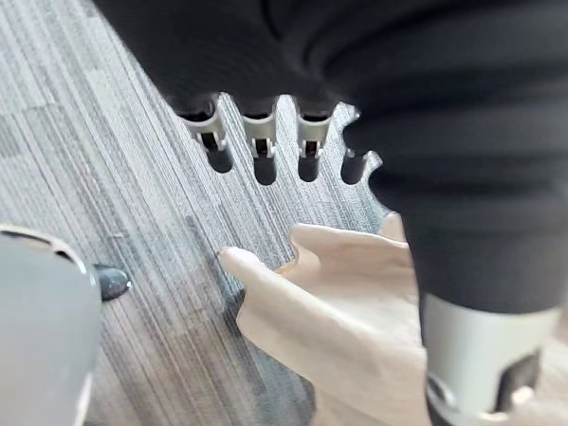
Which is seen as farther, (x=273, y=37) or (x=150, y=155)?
(x=150, y=155)

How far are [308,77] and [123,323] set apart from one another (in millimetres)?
600

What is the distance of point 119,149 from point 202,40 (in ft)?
1.939

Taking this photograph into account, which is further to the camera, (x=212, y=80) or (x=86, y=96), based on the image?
(x=86, y=96)

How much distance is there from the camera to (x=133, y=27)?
6.2 centimetres

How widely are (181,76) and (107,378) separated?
61.9 cm

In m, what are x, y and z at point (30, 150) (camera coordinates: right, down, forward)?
(-0.442, -0.109, 0.519)

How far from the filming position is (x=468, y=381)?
0.061m

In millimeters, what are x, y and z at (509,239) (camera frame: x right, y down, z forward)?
(39, 5, 48)

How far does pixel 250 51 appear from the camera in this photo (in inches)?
2.68

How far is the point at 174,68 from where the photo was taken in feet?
0.247

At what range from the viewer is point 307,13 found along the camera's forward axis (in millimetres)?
52

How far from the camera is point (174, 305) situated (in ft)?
1.865

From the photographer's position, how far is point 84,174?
543 mm

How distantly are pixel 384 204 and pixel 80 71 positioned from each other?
27.33 inches

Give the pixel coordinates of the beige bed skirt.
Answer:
[345,305]

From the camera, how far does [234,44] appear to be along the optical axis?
0.065m

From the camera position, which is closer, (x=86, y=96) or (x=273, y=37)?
(x=273, y=37)
